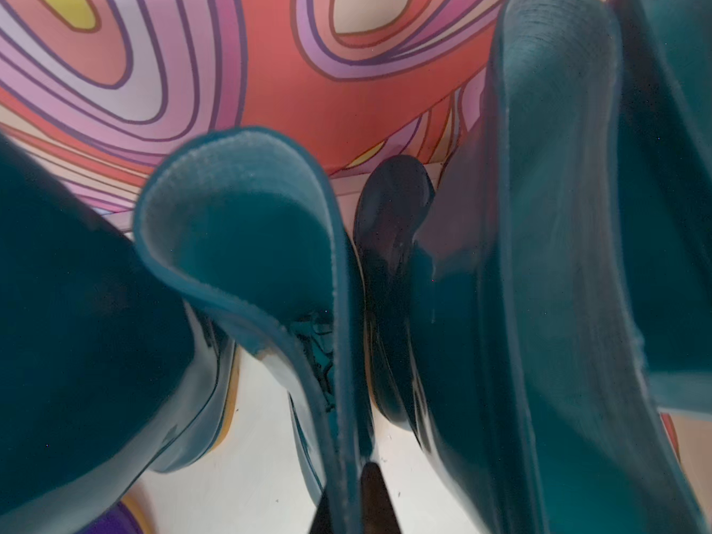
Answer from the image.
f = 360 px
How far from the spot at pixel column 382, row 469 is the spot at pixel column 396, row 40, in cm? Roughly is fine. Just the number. 34
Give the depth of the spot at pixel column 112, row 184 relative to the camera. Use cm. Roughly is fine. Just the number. 38
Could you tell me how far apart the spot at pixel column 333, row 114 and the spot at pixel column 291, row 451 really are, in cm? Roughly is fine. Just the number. 30
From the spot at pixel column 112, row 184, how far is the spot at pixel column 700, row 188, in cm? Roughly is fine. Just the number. 45
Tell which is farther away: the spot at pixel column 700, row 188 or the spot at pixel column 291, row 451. spot at pixel column 291, row 451
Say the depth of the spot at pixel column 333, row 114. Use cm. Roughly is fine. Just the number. 35
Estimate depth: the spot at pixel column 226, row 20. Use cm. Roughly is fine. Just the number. 26
